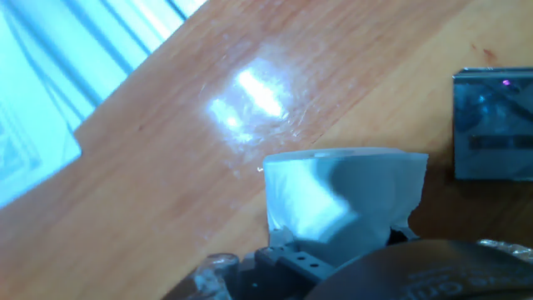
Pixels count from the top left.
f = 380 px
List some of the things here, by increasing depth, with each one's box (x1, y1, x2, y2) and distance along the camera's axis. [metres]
dark shiny box: [453, 68, 533, 181], 0.343 m
white paper: [0, 18, 81, 208], 0.386 m

